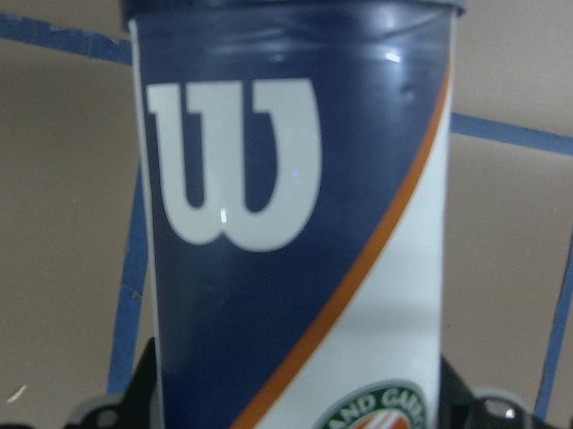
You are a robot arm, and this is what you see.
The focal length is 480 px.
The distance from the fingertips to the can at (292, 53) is 0.113m.
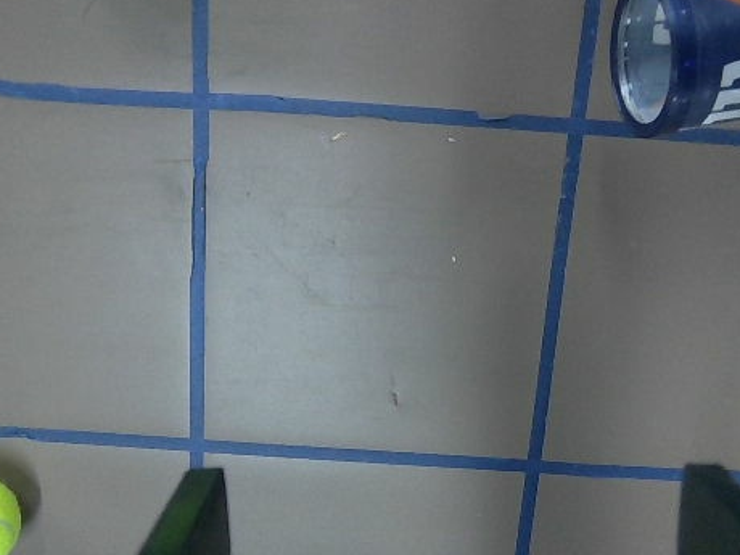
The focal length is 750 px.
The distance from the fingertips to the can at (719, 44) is 0.211m.
